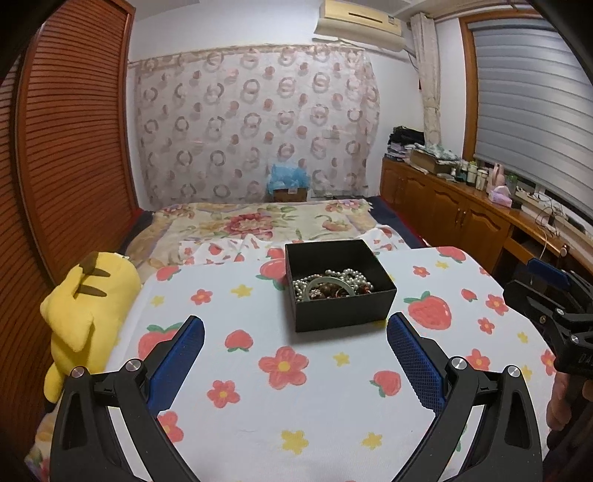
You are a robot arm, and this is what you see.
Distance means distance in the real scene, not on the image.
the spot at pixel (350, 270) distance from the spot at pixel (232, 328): 20.0 cm
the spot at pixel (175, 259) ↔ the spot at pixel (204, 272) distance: 58.7 cm
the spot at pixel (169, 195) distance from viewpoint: 192.1 cm
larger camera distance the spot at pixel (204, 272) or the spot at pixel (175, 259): the spot at pixel (175, 259)
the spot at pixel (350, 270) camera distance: 35.8 cm
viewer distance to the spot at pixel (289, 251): 34.9 cm
